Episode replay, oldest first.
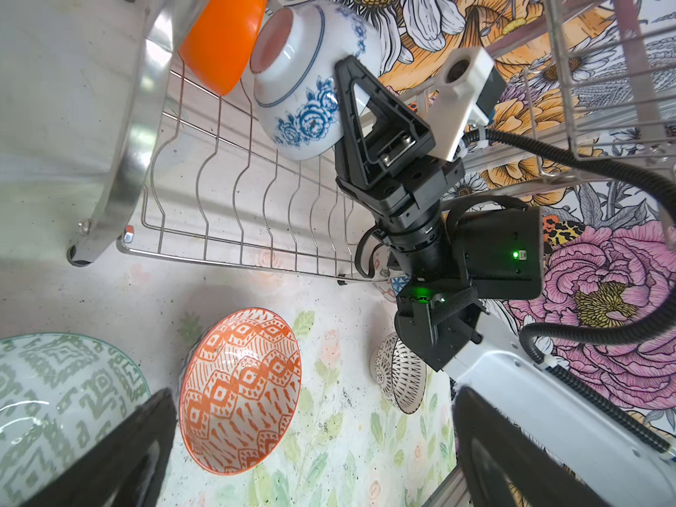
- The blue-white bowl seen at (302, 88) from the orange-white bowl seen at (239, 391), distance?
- 25.7 centimeters
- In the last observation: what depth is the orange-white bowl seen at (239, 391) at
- 27.5 centimeters
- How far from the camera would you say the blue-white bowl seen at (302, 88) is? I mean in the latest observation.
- 19.2 centimeters
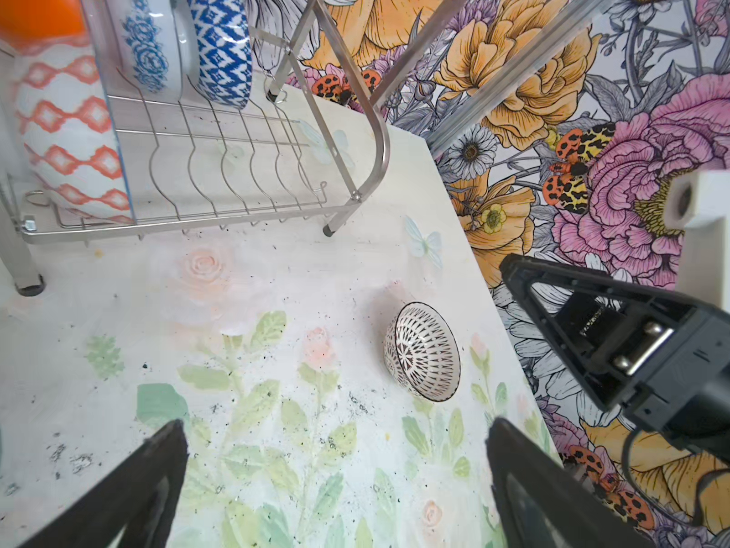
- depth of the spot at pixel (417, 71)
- 61.8 centimeters
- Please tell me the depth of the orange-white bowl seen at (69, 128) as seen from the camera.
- 15.0 centimeters
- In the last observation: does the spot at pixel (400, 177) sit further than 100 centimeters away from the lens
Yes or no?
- No
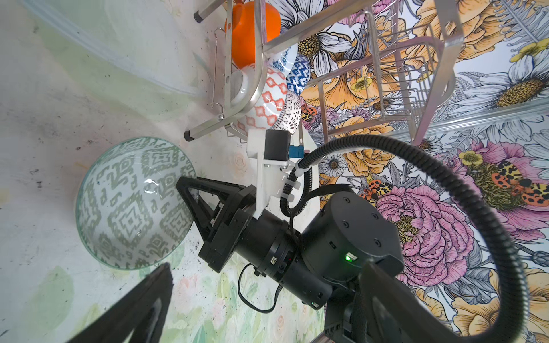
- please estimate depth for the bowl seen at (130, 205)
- 21.0 centimeters
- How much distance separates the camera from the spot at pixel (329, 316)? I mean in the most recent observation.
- 19.3 centimeters
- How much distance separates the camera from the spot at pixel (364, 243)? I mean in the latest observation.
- 14.4 centimeters
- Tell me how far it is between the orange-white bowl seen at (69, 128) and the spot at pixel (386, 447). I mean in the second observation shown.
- 38.7 centimeters
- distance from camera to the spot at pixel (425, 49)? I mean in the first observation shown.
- 47.7 centimeters
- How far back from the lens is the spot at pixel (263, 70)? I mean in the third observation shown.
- 24.2 centimeters
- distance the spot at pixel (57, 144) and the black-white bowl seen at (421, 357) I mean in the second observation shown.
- 41.5 centimeters
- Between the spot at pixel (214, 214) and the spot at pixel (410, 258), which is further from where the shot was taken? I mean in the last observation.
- The spot at pixel (410, 258)
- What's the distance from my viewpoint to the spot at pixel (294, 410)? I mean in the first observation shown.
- 26.8 centimeters
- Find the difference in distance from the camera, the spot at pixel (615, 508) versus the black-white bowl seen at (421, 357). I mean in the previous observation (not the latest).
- 17.7 centimeters
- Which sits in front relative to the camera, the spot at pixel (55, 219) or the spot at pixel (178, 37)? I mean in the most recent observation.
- The spot at pixel (55, 219)
